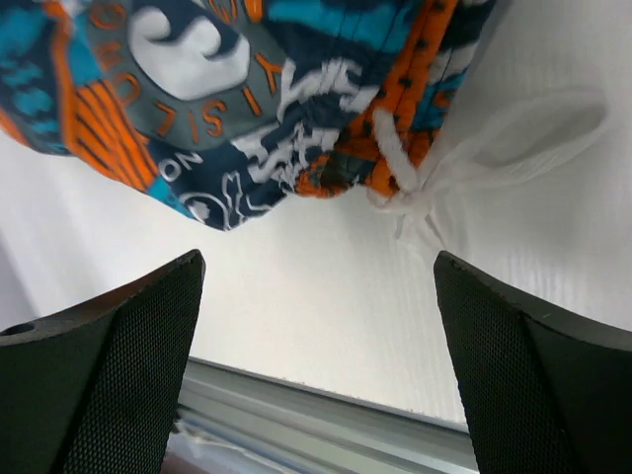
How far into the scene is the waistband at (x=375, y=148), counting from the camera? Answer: 0.165 metres.
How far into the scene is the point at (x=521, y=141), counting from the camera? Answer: 0.158 metres.
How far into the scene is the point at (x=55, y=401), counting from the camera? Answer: 0.069 metres.
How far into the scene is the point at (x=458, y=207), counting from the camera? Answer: 0.180 metres.
